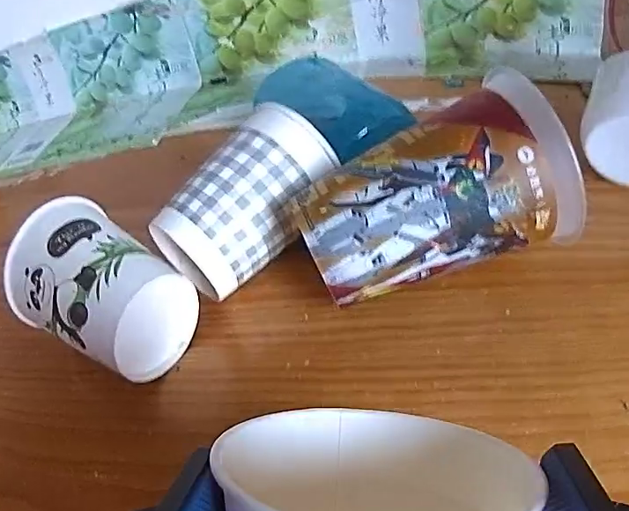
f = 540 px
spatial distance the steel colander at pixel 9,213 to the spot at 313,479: not in frame
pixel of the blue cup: 331,107
